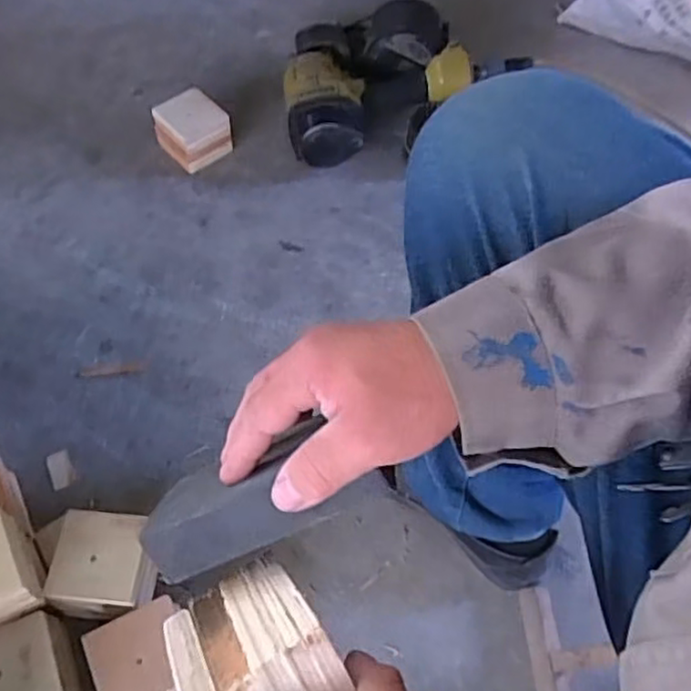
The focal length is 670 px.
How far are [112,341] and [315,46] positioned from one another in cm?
59.4

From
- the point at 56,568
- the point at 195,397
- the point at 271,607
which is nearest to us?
the point at 271,607

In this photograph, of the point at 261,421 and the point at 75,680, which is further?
the point at 75,680

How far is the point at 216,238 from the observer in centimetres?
100.6

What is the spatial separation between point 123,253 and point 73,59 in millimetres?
459

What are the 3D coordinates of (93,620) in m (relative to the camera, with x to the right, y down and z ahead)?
(-0.281, 0.305, 0.722)

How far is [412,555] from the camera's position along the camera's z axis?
0.79 meters

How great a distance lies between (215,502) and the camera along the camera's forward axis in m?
0.36

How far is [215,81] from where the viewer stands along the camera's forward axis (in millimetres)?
1157

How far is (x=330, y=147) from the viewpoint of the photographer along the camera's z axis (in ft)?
3.31

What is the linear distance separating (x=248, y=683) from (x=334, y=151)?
84.3 centimetres

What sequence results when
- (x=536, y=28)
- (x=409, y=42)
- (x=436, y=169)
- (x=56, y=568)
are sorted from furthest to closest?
1. (x=536, y=28)
2. (x=409, y=42)
3. (x=56, y=568)
4. (x=436, y=169)

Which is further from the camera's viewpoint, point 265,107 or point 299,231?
point 265,107

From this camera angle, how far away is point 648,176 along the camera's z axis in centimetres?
40.9

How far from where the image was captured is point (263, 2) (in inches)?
49.25

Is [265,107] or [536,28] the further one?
[536,28]

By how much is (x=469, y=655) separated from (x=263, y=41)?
3.577ft

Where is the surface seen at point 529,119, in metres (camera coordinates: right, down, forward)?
(0.111, -0.138, 0.420)

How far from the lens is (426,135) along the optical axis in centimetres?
45.9

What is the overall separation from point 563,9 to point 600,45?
0.10 m

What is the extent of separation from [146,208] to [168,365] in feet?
0.95

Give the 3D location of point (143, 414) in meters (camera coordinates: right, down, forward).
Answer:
(-0.265, 0.090, 0.858)

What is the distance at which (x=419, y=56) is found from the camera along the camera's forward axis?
1104 millimetres
